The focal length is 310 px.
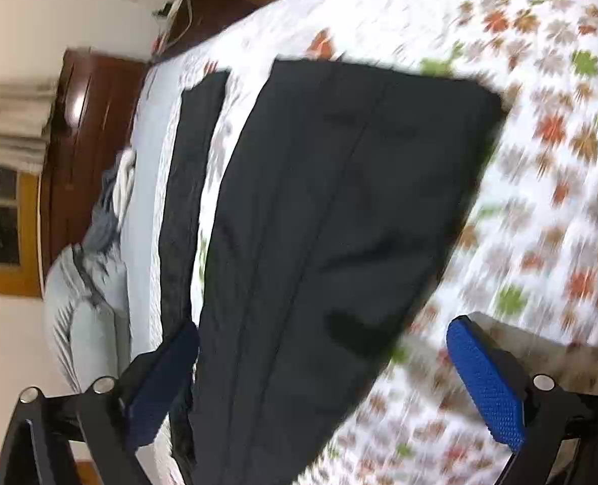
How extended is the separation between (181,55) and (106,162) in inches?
46.01

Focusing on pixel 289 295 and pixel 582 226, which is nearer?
pixel 582 226

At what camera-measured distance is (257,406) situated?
0.23 m

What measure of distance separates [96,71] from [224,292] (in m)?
1.86

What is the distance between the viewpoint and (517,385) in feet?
0.20

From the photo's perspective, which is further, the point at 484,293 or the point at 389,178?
the point at 389,178

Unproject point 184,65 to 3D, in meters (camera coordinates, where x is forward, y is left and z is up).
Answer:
(0.559, 0.257, 0.379)

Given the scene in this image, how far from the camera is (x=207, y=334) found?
1.048 feet

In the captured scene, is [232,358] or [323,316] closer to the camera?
[323,316]

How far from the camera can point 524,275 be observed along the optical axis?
8.5 cm

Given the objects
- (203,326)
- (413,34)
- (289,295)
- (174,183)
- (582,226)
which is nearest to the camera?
(582,226)

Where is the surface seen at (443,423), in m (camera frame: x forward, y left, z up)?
(0.107, -0.061, -0.080)

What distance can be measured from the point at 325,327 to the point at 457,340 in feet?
0.24

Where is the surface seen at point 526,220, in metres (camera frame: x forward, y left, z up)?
(0.083, -0.076, 0.007)

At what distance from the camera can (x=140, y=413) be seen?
0.226 feet

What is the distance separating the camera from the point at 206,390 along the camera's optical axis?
33.5cm

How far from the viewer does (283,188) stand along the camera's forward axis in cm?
19.1

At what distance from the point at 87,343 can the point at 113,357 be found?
15.0 centimetres

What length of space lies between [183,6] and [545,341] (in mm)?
1893

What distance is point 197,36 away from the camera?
132.4 cm

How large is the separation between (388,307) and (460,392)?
50mm

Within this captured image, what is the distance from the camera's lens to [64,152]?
4.700 feet

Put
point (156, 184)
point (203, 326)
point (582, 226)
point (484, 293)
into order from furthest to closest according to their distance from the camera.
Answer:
point (156, 184) → point (203, 326) → point (484, 293) → point (582, 226)
